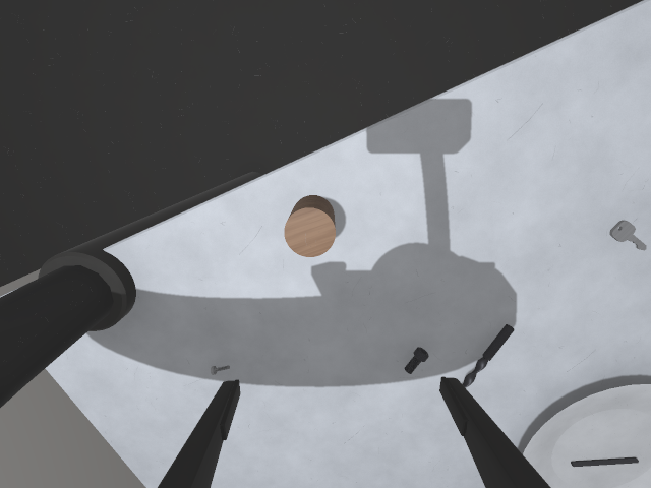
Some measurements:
Point [430, 153] is how far from the camera?
~301 millimeters.
Check which of the plate at [597, 438] and the cylinder at [310, 227] is farther from the camera.
The plate.
From the camera, how far is the key at [627, 234]?
~319 millimeters.
